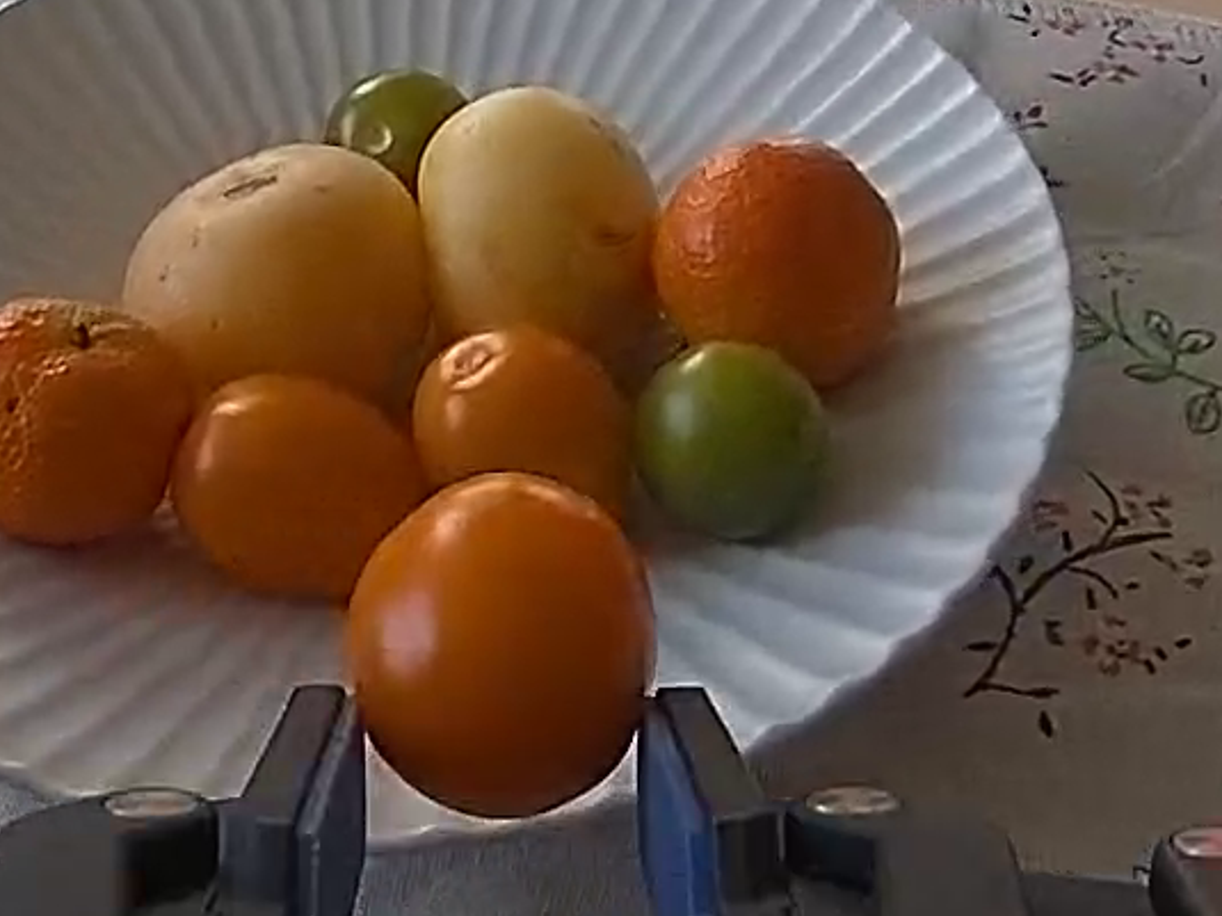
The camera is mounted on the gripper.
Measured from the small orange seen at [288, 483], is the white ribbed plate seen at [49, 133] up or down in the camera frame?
up
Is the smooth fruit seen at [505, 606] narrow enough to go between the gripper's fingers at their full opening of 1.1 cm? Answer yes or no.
No.
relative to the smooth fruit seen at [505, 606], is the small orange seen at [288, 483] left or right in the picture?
left
